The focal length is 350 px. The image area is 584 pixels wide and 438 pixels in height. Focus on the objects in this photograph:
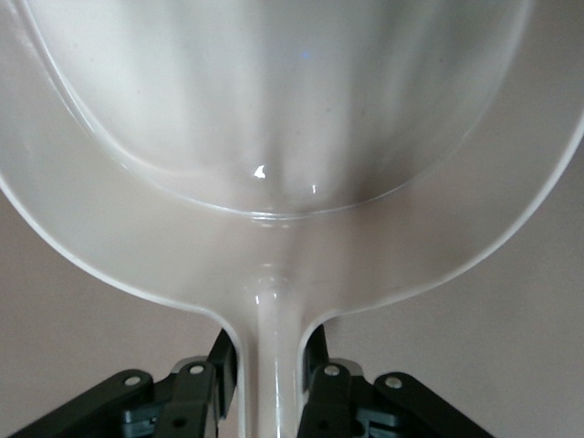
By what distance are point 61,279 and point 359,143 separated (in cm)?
19.8

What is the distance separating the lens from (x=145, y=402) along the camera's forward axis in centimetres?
10.7

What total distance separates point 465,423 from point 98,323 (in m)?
0.226

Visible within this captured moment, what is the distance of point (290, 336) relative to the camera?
0.468 feet

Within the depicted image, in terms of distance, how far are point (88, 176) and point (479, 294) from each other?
216 mm

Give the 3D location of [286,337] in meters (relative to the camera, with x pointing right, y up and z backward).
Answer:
(-0.003, -0.046, -0.143)

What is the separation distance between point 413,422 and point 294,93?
0.139 meters

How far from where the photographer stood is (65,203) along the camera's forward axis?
0.142m

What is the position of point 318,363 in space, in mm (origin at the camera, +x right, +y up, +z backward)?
(9, -50, -125)

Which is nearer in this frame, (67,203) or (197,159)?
(67,203)

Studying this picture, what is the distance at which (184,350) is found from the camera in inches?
9.40

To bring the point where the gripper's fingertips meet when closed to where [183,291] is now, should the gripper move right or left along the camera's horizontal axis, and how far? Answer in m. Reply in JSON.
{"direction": "left", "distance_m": 0.036}

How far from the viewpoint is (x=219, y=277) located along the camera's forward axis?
159 mm

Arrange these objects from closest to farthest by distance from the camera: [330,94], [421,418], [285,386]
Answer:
[421,418] → [285,386] → [330,94]

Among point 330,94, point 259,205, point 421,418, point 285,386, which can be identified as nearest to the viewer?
point 421,418

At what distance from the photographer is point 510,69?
146mm

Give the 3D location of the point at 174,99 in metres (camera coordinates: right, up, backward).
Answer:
(-0.057, 0.059, -0.168)

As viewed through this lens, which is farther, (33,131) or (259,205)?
(259,205)

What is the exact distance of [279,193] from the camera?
187 millimetres

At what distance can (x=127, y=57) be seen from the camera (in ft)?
0.520

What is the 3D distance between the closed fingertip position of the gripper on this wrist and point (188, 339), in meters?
0.094

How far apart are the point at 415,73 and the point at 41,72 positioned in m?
0.164

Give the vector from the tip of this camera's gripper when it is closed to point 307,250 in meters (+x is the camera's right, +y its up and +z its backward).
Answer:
(0.016, 0.049, -0.009)

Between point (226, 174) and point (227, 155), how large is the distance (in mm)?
10

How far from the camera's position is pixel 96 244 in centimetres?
14.3

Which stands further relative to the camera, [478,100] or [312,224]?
[312,224]

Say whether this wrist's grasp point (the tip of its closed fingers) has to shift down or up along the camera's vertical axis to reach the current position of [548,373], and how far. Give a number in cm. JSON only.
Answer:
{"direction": "down", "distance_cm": 3.7}
